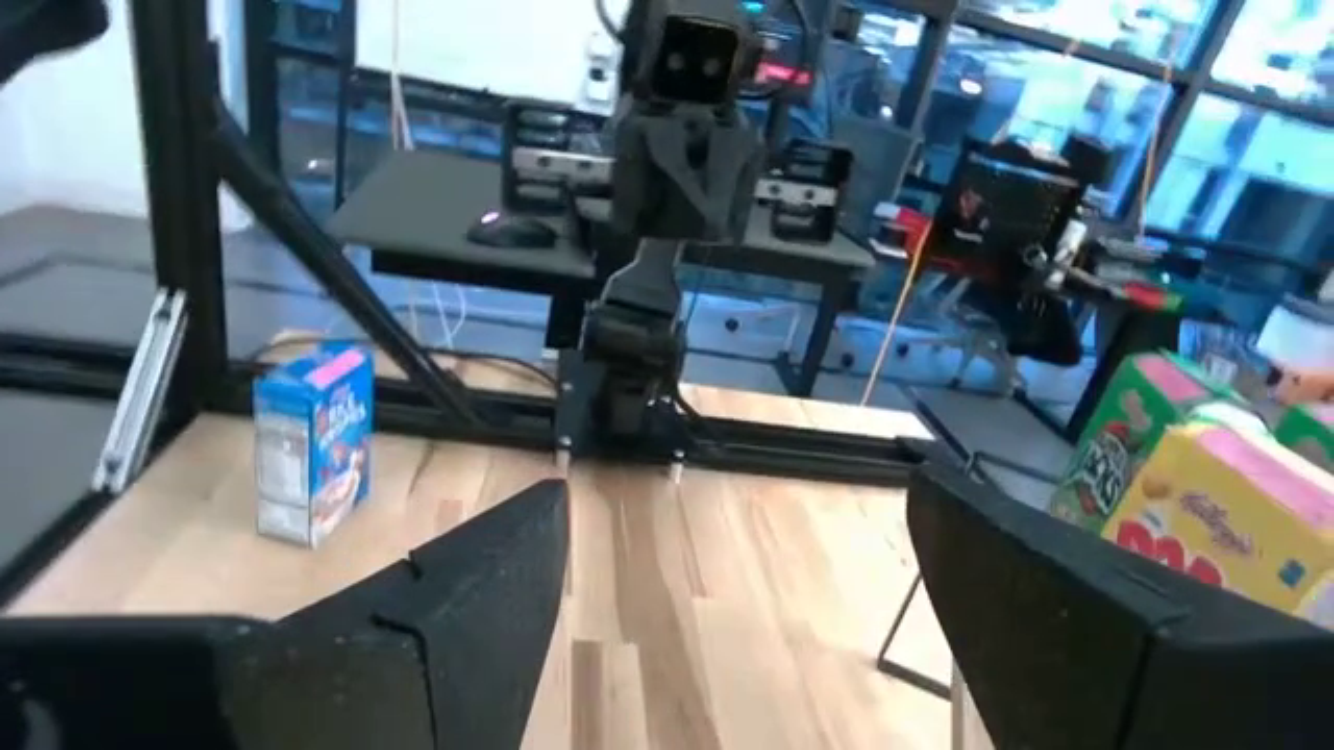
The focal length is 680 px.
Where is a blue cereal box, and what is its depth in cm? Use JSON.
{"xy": [317, 392], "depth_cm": 42.1}
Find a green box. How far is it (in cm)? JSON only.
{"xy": [1303, 430], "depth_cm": 31.6}
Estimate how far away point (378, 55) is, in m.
2.909
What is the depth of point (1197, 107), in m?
3.699
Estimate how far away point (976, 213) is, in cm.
223.2
